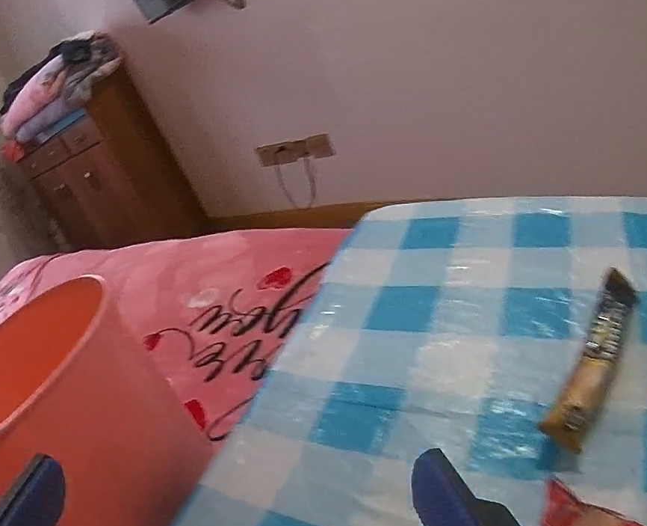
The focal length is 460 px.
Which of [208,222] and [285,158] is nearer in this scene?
[285,158]

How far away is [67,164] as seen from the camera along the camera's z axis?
1972mm

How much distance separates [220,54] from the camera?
1616 millimetres

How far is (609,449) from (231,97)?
177.4cm

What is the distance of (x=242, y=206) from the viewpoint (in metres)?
2.10

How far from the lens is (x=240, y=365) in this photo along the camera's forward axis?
1.842ft

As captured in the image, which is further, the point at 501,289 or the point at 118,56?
the point at 118,56

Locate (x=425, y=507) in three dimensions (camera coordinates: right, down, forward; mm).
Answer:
(28, 59, 102)

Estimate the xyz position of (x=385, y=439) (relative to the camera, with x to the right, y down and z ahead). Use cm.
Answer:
(4.3, 11.2, 28.1)

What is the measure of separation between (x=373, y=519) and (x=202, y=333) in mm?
463

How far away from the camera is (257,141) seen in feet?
5.98

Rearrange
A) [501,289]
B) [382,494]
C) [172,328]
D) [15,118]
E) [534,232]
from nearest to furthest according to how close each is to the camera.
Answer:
[382,494] → [501,289] → [534,232] → [172,328] → [15,118]

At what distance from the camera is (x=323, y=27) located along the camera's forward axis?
1.39m

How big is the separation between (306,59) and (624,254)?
1.38 m

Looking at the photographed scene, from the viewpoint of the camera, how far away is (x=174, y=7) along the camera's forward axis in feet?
4.73

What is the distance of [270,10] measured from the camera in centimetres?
141.4

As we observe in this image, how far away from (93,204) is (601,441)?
7.581 feet

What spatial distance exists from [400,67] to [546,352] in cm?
128.4

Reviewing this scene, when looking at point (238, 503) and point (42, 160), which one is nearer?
point (238, 503)

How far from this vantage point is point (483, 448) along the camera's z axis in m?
0.25

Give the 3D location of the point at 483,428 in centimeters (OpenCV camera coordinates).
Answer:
(10.3, 9.8, 26.3)

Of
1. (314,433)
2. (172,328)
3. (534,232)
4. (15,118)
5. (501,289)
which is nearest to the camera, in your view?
(314,433)

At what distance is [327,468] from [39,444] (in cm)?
18.4
